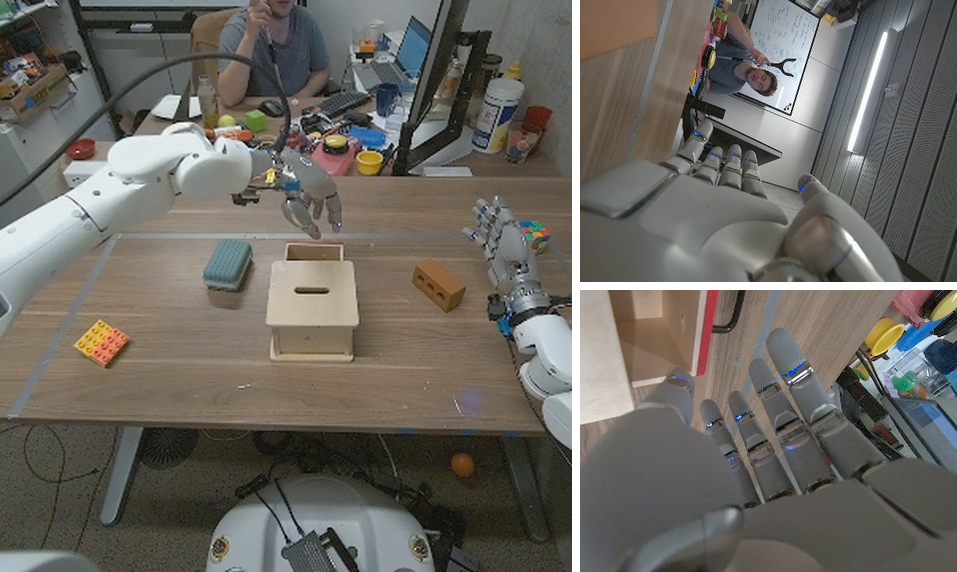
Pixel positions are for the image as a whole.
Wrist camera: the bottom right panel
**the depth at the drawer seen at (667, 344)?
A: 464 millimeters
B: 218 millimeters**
B

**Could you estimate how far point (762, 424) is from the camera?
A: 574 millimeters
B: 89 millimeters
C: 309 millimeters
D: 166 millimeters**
A

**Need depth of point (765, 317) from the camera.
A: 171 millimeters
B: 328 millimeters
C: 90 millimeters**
B

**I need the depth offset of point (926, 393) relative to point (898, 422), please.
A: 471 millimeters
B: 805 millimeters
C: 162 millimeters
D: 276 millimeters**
A

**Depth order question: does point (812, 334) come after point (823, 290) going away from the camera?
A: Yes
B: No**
A

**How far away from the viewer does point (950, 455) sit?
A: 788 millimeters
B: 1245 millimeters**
A

